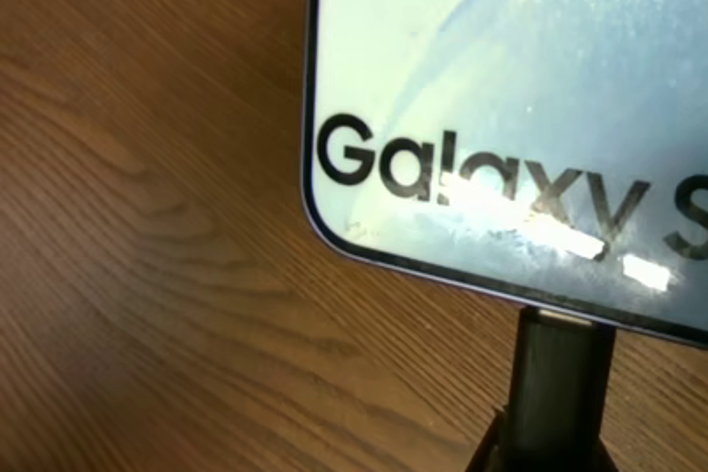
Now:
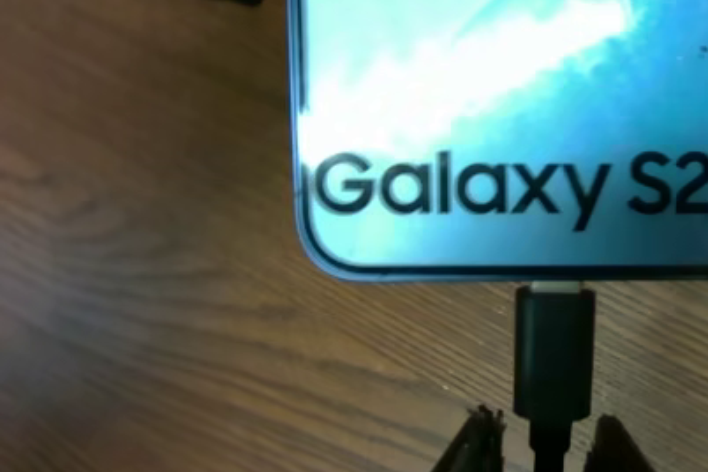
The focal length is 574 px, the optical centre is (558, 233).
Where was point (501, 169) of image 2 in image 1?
moved
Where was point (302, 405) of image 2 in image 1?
[343, 447]
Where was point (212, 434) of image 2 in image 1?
[247, 458]
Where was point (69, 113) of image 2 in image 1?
[180, 118]
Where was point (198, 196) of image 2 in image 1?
[282, 217]
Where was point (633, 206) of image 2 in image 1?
moved
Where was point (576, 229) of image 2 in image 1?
moved
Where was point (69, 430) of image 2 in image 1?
[110, 425]
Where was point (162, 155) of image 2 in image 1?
[257, 172]
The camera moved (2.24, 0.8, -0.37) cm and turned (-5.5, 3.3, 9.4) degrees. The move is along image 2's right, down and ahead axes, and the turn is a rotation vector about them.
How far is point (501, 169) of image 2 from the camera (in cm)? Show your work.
Match in image 1: it moved, so can't triangulate
Depth ≈ 7.9 cm
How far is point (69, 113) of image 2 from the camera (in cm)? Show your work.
Match in image 1: (180, 118)
Lens distortion: too large to triangulate
Depth ≈ 31.3 cm
